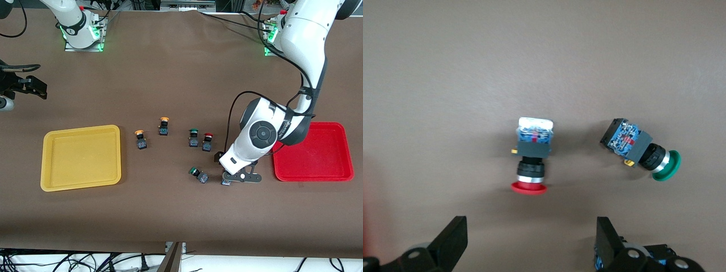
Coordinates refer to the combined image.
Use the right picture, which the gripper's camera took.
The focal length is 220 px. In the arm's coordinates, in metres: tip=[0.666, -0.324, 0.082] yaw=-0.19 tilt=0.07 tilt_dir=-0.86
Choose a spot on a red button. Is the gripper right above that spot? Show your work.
Red button: pixel (531, 156)
Spot straight below the gripper: (533, 192)
Offset right in the picture ≈ 0.000 m
Offset up in the picture ≈ 0.038 m
Picture right, in the arm's axes = (cos(yaw), sin(yaw)) = (cos(-0.19), sin(-0.19)) = (0.982, -0.189)
Picture up, in the arm's axes = (-sin(yaw), cos(yaw)) = (0.189, 0.982)
Move = offset right × picture right + offset up × picture up = 0.000 × (0.982, -0.189) + 0.038 × (0.189, 0.982) = (0.007, 0.037) m
Goal = tip + move = (0.666, -0.324) + (0.007, 0.037) = (0.673, -0.287) m
Length of the move = √(0.007² + 0.037²) = 0.038 m
Lined up (within 0.02 m)? 0.038 ≥ 0.02, so no
